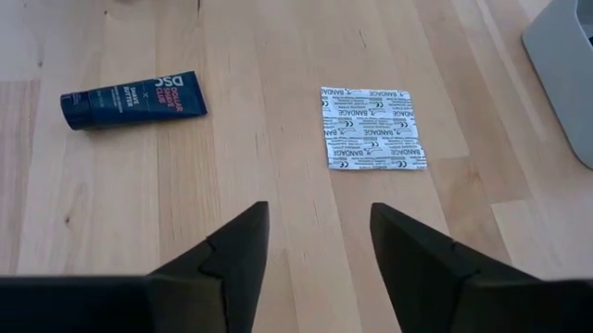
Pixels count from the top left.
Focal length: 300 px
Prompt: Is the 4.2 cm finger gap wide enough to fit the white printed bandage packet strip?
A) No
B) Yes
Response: A) No

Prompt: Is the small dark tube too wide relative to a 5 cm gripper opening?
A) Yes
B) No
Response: B) No

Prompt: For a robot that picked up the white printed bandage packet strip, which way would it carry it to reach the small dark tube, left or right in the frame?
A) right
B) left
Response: B) left

